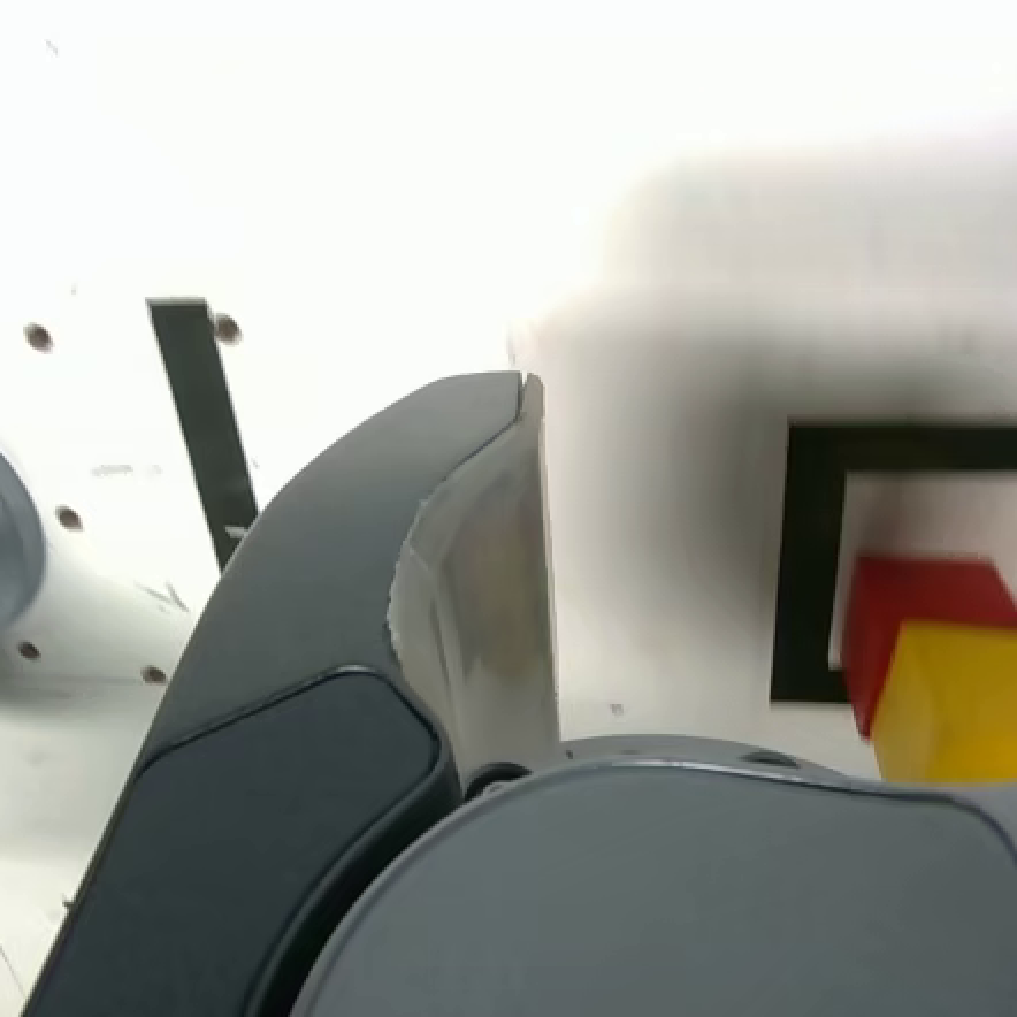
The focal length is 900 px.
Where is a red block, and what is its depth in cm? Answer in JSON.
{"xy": [893, 590], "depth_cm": 26.1}
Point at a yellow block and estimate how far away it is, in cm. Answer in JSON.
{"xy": [981, 705], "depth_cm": 21.4}
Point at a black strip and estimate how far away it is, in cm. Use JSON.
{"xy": [182, 320], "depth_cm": 27.4}
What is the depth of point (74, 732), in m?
0.364
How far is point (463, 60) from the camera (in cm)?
23.0
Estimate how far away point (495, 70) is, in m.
0.230
